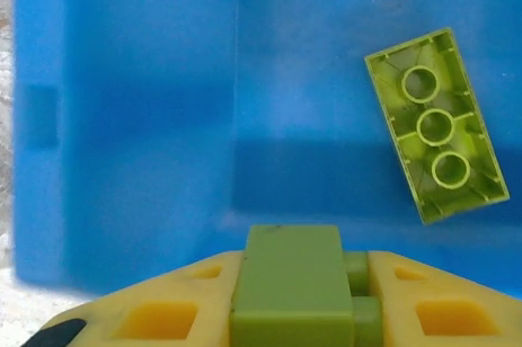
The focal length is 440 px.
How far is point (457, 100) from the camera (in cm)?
15.8
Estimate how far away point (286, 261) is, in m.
0.084
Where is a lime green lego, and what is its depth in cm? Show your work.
Location: (444, 149)
Edges: (407, 41), (466, 209)
Apparent span = sqrt((466 - 407)^2 + (209 - 41)^2) = 178 px
Real span: about 6.2 cm
Depth = focal length * real span / apparent span = 440 * 6.2 / 178 = 15.3 cm
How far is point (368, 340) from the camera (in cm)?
7.1
